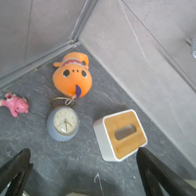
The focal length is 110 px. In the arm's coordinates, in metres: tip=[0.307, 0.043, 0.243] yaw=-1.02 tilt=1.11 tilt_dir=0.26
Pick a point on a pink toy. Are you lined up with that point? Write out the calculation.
Pink toy: pixel (14, 105)
Going straight down, the gripper lands at: (37, 163)
Offset right in the picture ~ -0.081 m
Offset up in the picture ~ 0.112 m
Picture right, in the arm's axes = (cos(yaw), sin(yaw)) = (cos(-1.02), sin(-1.02)) = (0.523, -0.852)
Picture up, in the arm's axes = (-sin(yaw), cos(yaw)) = (0.852, 0.523)
Move = offset right * picture right + offset up * picture up = -0.081 * (0.523, -0.852) + 0.112 * (0.852, 0.523) = (0.053, 0.128) m
Target = tip + move = (0.307, 0.043) + (0.053, 0.128) = (0.360, 0.171) m
Length of the move = sqrt(0.053**2 + 0.128**2) = 0.139 m
Lined up (within 0.02 m)? 0.139 >= 0.02, so no
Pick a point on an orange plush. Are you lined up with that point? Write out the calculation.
Orange plush: pixel (72, 76)
Going straight down, the gripper lands at: (37, 163)
Offset right in the picture ~ 0.037 m
Offset up in the picture ~ 0.197 m
Picture right, in the arm's axes = (cos(yaw), sin(yaw)) = (cos(-1.02), sin(-1.02)) = (0.523, -0.852)
Picture up, in the arm's axes = (-sin(yaw), cos(yaw)) = (0.852, 0.523)
Move = offset right * picture right + offset up * picture up = 0.037 * (0.523, -0.852) + 0.197 * (0.852, 0.523) = (0.187, 0.072) m
Target = tip + move = (0.307, 0.043) + (0.187, 0.072) = (0.494, 0.115) m
Length of the move = sqrt(0.187**2 + 0.072**2) = 0.200 m
Lined up (within 0.02 m)? 0.200 >= 0.02, so no
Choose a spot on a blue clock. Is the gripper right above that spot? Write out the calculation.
Blue clock: pixel (62, 123)
Going straight down, the gripper lands at: (37, 163)
Offset right in the picture ~ 0.038 m
Offset up in the picture ~ 0.081 m
Picture right, in the arm's axes = (cos(yaw), sin(yaw)) = (cos(-1.02), sin(-1.02)) = (0.523, -0.852)
Picture up, in the arm's axes = (-sin(yaw), cos(yaw)) = (0.852, 0.523)
Move = offset right * picture right + offset up * picture up = 0.038 * (0.523, -0.852) + 0.081 * (0.852, 0.523) = (0.089, 0.010) m
Target = tip + move = (0.307, 0.043) + (0.089, 0.010) = (0.396, 0.053) m
Length of the move = sqrt(0.089**2 + 0.010**2) = 0.090 m
Lined up (within 0.02 m)? 0.090 >= 0.02, so no
